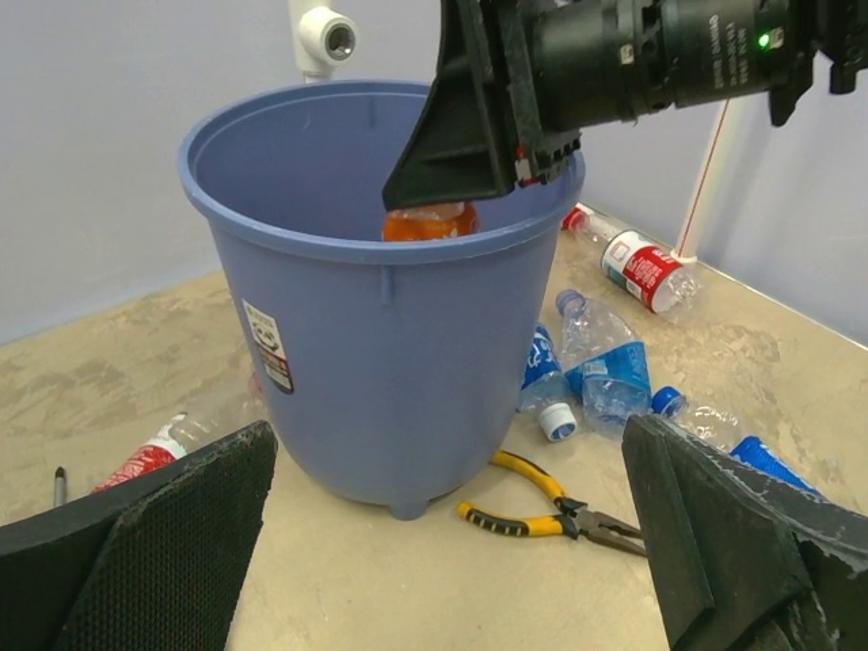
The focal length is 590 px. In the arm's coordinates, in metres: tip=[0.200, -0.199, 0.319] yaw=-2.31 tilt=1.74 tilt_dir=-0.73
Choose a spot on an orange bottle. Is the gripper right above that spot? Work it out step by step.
Orange bottle: pixel (446, 220)
Spot straight below the gripper: below the image
Gap right in the image ≈ -0.012 m
Gap up in the image ≈ 0.208 m
Image right, in the arm's axes = (cos(yaw), sin(yaw)) = (cos(-2.31), sin(-2.31)) = (-0.674, -0.739)
Image up, in the arm's axes = (-sin(yaw), cos(yaw)) = (0.739, -0.674)
Move = gap right * image right + gap up * image up = -0.012 * (-0.674, -0.739) + 0.208 * (0.739, -0.674) = (0.162, -0.131) m
New position = tip + move = (0.200, -0.199) + (0.162, -0.131) = (0.362, -0.330) m
Length of the move = sqrt(0.162^2 + (-0.131)^2) = 0.208 m
Lined up (within 0.02 m)? 0.208 >= 0.02, so no
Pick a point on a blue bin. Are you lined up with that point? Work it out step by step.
Blue bin: pixel (395, 322)
Spot straight below the gripper: below the image
Gap right in the image ≈ -0.036 m
Gap up in the image ≈ 0.149 m
Image right, in the arm's axes = (cos(yaw), sin(yaw)) = (cos(-2.31), sin(-2.31)) = (-0.674, -0.739)
Image up, in the arm's axes = (-sin(yaw), cos(yaw)) = (0.739, -0.674)
Move = gap right * image right + gap up * image up = -0.036 * (-0.674, -0.739) + 0.149 * (0.739, -0.674) = (0.134, -0.074) m
New position = tip + move = (0.200, -0.199) + (0.134, -0.074) = (0.334, -0.273) m
Length of the move = sqrt(0.134^2 + (-0.074)^2) = 0.153 m
Lined up (within 0.02 m)? 0.153 >= 0.02, so no
